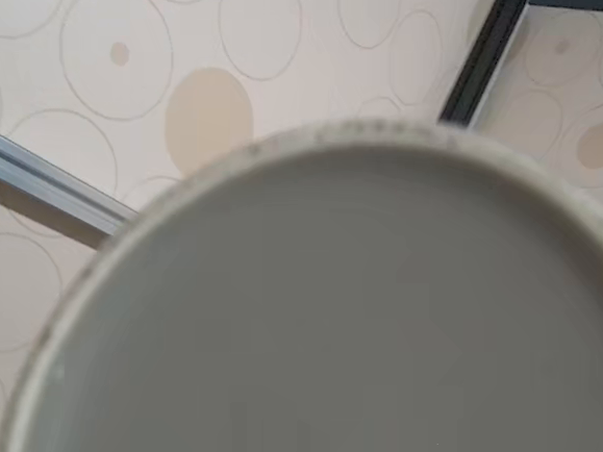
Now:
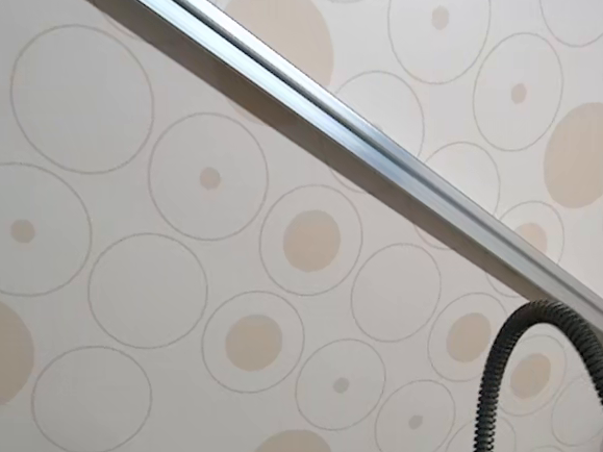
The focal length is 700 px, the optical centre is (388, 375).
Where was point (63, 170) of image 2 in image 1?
out of view
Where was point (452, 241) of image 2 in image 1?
[64, 227]
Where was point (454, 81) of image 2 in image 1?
[31, 36]
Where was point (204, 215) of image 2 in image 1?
out of view
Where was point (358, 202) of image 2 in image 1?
out of view
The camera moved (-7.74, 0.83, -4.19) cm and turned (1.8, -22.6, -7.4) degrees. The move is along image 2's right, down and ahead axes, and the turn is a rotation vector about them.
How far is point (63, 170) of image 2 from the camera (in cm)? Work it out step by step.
Match in image 1: out of view, so can't triangulate
Estimated depth ≈ 56.9 cm
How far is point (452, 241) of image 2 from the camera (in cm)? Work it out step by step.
Match in image 1: (64, 227)
Lens distortion: small, but non-square pixels can throw off triangulation
Estimated depth ≈ 74.0 cm
